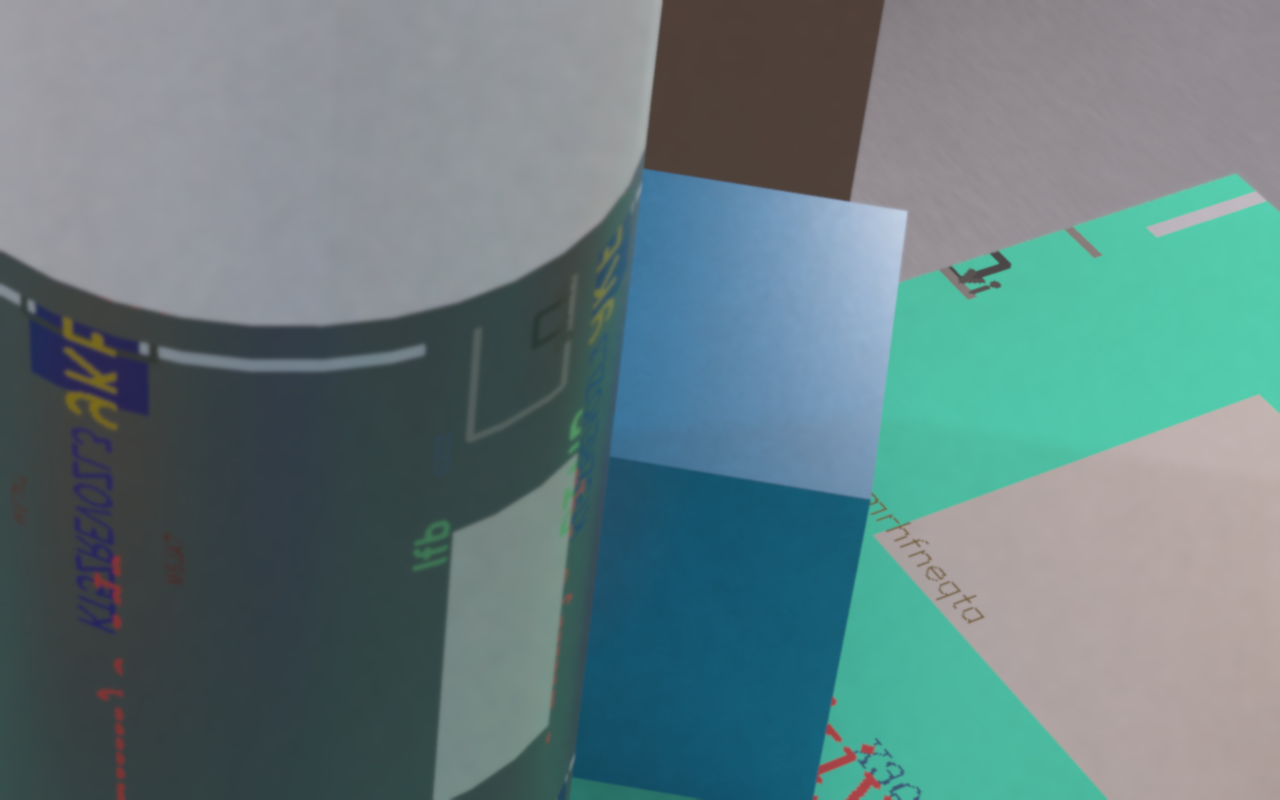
How far off is the spot at (559, 77) from whoever took this picture? Answer in centimetres.
29.2 cm

What depth does the camera see the spot at (489, 523) at? Answer in centimetres.
32.5 cm

Along the optical axis, what's the offset from the spot at (849, 508) to the spot at (820, 155)? Answer in centimetres.
29.6 cm

